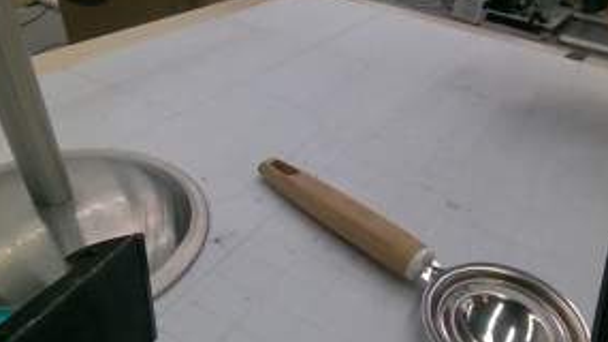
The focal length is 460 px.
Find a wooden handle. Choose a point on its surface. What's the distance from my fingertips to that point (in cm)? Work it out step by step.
Where the fingertips would meet: at (366, 259), depth ~ 11.4 cm
Wooden handle: at (372, 234), depth ~ 23.7 cm
Ahead = object depth - fingertip depth = 23.7 - 11.4 = 12.3 cm
Right of the fingertips ~ 1.4 cm
Down from the fingertips ~ -0.5 cm
Distance = sqrt(ahead**2 + right**2 + down**2) = sqrt(12.3**2 + 1.4**2 + (-0.5)**2) = 12.4 cm
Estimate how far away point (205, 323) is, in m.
0.205
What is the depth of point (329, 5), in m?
0.626
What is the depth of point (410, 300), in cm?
22.9
